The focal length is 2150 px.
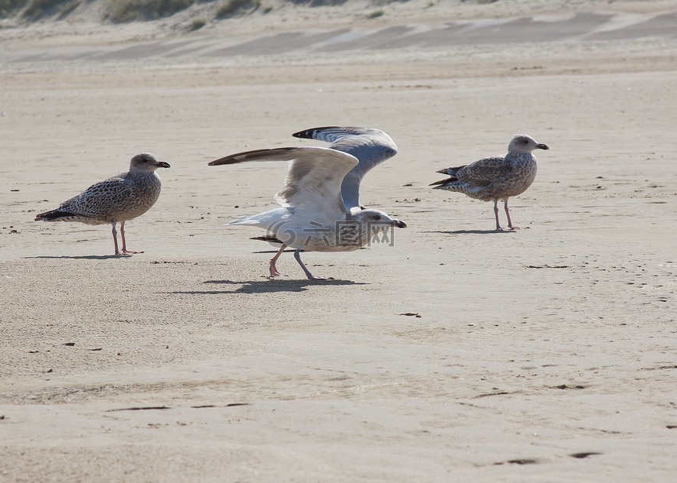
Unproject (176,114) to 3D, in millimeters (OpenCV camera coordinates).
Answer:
(-3044, -2384, 40293)

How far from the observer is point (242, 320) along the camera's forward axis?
1305 cm

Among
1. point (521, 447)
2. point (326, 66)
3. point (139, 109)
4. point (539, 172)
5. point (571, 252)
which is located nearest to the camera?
point (521, 447)

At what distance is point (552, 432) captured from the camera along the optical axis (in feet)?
29.2

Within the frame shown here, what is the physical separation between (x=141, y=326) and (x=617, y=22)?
49.3 meters

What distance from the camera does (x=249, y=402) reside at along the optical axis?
980 centimetres

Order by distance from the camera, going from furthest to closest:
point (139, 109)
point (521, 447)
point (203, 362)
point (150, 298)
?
point (139, 109) > point (150, 298) > point (203, 362) > point (521, 447)

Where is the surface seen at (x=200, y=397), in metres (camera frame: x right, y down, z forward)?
(-0.64, 0.72, 9.98)

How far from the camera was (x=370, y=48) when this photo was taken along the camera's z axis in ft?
195

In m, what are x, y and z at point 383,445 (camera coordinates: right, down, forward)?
(0.18, 0.82, 8.63)

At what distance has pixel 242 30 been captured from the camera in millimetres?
68279

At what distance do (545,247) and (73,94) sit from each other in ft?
102

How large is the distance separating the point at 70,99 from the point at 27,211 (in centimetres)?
2366

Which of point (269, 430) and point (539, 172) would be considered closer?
point (269, 430)

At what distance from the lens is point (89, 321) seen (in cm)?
1287

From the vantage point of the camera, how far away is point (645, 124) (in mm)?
33637

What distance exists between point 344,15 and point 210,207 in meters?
47.0

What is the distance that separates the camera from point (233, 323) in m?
12.8

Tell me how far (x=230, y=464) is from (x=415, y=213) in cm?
1406

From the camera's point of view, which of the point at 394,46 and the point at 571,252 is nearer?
the point at 571,252

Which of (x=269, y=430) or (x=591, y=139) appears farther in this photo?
(x=591, y=139)

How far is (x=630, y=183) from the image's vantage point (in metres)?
24.7

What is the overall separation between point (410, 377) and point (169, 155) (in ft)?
68.3
